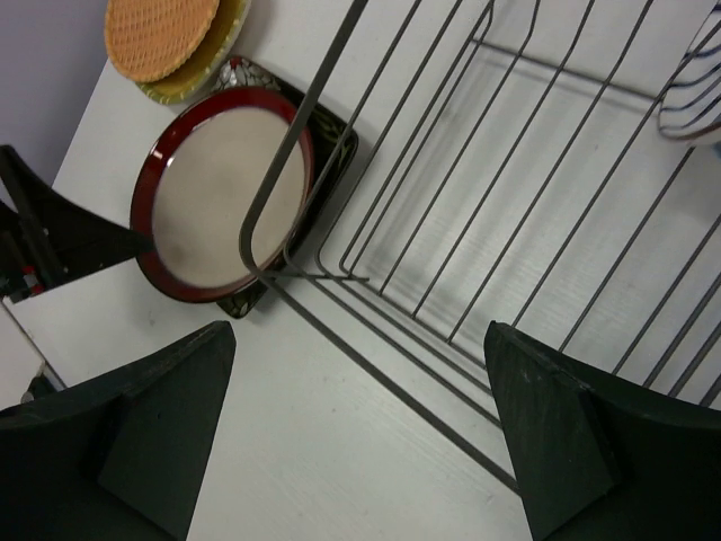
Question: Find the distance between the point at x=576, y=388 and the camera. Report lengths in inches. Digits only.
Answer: 3.4

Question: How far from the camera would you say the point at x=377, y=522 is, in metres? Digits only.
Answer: 0.324

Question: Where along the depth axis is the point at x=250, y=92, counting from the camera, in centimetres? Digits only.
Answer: 39.8

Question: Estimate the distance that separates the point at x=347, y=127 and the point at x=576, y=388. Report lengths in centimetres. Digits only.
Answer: 28.8

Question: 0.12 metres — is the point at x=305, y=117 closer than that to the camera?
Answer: No

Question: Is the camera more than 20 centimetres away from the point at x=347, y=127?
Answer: Yes

